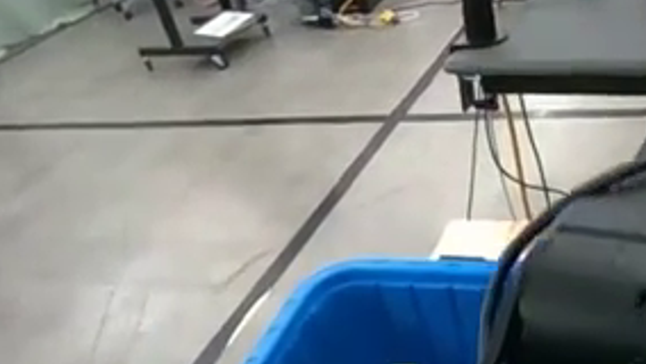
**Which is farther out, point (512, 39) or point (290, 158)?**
Point (290, 158).

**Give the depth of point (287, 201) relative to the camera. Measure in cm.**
293 cm.

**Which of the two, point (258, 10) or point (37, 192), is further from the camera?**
Point (258, 10).

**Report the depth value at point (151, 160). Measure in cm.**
361 cm.

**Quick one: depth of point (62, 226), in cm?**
326 cm.

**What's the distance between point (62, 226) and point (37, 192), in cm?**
45 cm.

